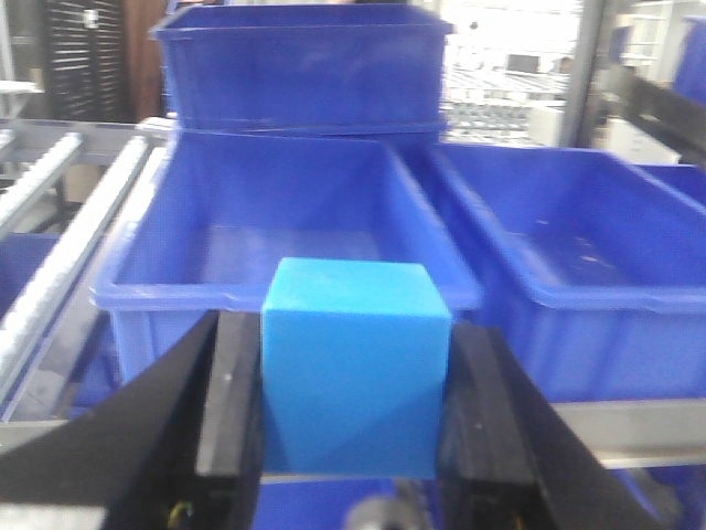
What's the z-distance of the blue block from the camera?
Approx. 4.0 in.
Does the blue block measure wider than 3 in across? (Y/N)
N.
